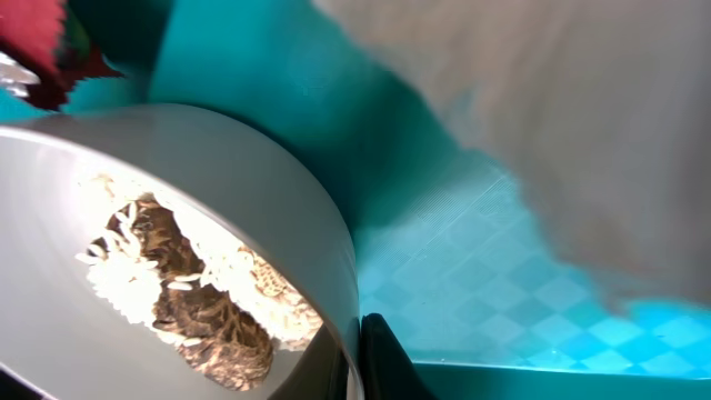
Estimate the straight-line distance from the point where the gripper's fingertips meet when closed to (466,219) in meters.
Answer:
0.044

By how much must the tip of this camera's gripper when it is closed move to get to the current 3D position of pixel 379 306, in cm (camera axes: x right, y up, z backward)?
(0.9, -0.4, -3.6)

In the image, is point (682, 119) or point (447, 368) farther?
point (447, 368)

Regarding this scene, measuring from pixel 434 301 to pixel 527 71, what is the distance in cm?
7.8

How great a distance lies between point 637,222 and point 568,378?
6.9 centimetres

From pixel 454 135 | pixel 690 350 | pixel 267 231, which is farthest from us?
pixel 690 350

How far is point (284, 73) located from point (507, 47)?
5.3 centimetres

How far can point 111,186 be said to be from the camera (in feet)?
0.347

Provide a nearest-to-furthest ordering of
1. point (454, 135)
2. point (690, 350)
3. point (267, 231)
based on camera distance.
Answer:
point (267, 231)
point (454, 135)
point (690, 350)

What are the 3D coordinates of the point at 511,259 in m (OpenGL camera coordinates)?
(0.047, -0.018, -0.108)

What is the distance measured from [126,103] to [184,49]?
2.8 cm

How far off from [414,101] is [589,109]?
40mm

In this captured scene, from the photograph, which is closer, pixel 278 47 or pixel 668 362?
pixel 278 47

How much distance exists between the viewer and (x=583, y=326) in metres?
0.117

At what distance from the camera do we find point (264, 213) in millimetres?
74

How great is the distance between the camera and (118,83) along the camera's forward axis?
0.103 metres

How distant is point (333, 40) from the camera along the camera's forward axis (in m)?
0.085

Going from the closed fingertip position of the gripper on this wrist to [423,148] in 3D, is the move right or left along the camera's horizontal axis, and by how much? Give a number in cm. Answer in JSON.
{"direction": "right", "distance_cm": 1.9}

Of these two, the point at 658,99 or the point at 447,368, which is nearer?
the point at 658,99

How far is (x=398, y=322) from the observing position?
134 mm

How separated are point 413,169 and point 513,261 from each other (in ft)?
0.141

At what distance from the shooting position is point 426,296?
124 mm

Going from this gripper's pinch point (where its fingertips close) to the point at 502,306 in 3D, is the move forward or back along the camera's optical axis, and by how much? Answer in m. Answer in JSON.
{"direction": "forward", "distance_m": 0.024}

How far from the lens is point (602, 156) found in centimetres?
8.7

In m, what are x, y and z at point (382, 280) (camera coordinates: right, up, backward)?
(0.009, -0.027, -0.124)

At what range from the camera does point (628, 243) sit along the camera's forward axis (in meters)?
0.098

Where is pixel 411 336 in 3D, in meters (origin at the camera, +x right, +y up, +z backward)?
(0.021, -0.051, -0.137)
